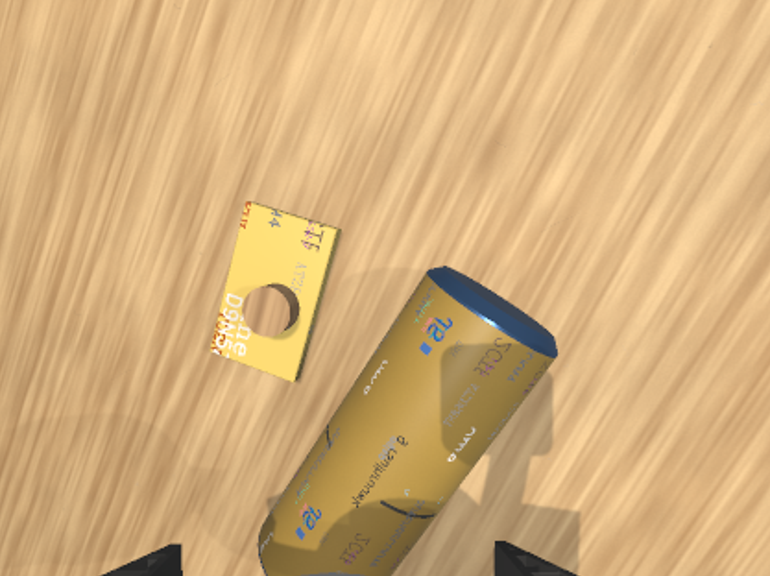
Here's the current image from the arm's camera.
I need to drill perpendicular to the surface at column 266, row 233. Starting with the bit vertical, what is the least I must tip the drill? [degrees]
0°
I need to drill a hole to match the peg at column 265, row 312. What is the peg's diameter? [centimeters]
2 cm
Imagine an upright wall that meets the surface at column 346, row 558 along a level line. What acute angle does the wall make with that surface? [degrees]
80°
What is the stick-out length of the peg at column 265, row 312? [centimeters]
1 cm
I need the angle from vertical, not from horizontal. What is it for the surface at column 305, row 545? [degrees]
69°
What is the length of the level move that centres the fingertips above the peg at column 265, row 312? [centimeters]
8 cm
